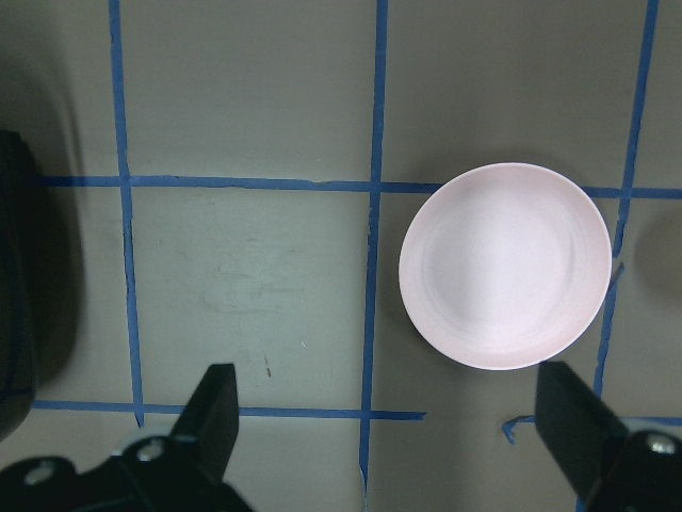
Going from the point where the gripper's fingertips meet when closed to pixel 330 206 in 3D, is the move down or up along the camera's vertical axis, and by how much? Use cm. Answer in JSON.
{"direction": "up", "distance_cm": 8.4}

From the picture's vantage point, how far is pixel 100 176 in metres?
0.476

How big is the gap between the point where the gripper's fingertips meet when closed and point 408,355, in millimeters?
362

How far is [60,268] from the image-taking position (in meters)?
0.495

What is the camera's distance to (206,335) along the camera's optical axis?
1.669 ft

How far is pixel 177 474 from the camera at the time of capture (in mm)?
91

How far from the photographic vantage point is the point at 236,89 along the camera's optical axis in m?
0.460

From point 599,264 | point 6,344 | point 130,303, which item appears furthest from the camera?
point 130,303

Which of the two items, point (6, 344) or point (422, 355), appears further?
point (422, 355)

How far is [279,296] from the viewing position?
500 mm

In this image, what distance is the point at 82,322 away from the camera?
1.661 feet

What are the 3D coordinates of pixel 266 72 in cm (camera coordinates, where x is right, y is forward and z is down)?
(-7.6, 45.6, -16.7)

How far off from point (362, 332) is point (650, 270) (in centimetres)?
29.2

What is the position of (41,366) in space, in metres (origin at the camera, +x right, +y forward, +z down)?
(-0.321, 0.516, 0.117)

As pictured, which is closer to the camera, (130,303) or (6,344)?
(6,344)

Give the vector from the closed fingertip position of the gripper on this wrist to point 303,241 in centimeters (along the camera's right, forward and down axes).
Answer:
(-5.7, 32.9, -5.1)

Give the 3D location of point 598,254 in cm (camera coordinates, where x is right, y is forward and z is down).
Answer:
(23.3, 46.7, 0.0)

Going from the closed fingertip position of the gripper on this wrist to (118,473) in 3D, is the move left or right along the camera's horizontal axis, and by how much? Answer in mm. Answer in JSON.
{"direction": "left", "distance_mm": 55}

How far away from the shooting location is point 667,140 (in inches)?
18.36

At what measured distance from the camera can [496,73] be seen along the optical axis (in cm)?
45.5

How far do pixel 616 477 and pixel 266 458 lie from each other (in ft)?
1.647

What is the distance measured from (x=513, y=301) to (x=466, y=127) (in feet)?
0.576

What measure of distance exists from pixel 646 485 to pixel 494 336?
42.6cm

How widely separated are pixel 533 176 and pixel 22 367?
489 mm

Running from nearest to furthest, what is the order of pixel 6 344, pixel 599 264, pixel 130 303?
1. pixel 6 344
2. pixel 599 264
3. pixel 130 303

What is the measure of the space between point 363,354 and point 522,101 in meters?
0.288

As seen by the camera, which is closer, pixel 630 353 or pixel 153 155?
pixel 153 155
